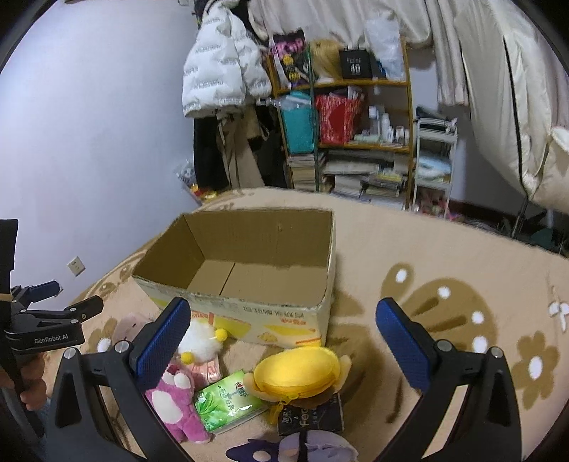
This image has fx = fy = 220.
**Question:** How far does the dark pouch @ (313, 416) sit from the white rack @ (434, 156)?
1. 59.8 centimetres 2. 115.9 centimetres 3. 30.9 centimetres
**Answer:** 2. 115.9 centimetres

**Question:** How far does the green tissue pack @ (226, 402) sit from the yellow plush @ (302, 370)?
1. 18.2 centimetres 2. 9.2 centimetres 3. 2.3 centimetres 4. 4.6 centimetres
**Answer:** 2. 9.2 centimetres

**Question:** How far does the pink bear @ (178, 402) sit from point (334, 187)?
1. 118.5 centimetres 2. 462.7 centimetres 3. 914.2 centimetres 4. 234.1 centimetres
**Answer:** 1. 118.5 centimetres

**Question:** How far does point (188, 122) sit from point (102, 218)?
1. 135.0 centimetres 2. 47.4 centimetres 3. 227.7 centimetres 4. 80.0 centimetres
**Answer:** 4. 80.0 centimetres

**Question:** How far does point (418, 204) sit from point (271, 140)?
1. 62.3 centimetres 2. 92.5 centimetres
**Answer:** 2. 92.5 centimetres

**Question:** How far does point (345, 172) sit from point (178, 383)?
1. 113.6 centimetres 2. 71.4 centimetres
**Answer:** 1. 113.6 centimetres

